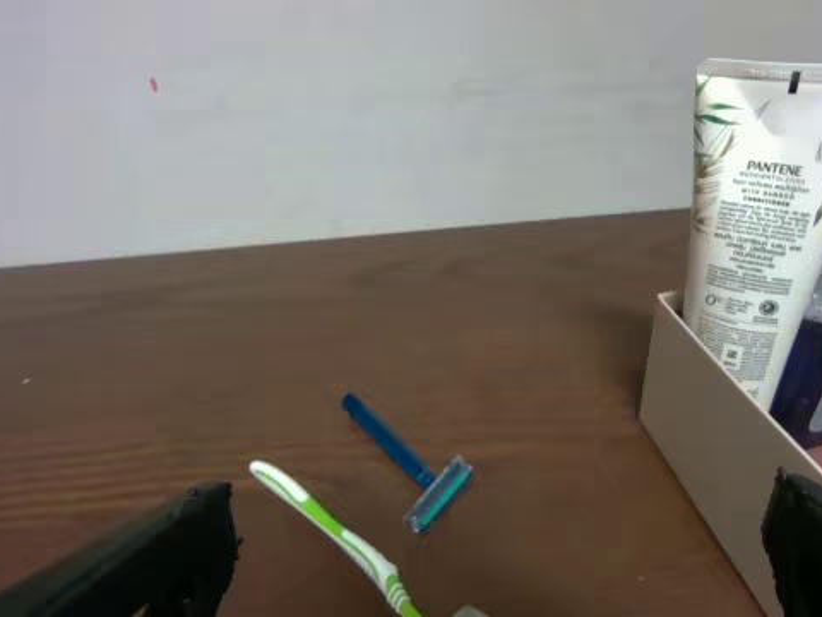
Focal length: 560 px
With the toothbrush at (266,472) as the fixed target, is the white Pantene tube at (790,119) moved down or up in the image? Down
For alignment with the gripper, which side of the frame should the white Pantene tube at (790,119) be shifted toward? Left
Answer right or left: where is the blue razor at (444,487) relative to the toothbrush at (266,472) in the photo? Right
